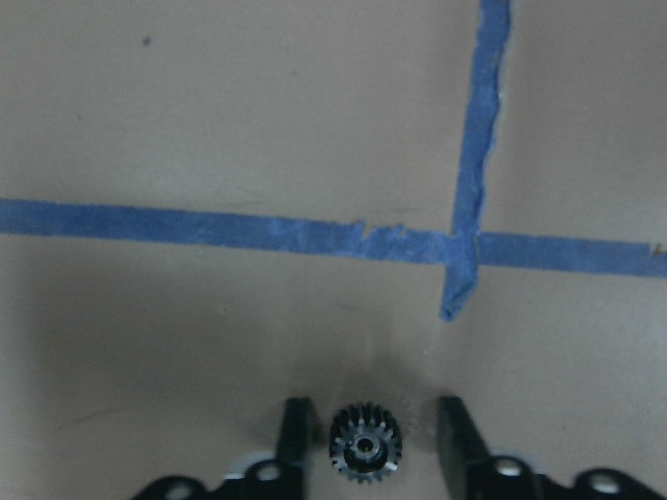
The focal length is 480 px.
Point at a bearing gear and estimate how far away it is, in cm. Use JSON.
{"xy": [365, 442], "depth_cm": 14.8}
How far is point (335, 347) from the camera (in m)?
0.148
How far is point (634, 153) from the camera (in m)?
0.137
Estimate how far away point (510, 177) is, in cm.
13.8
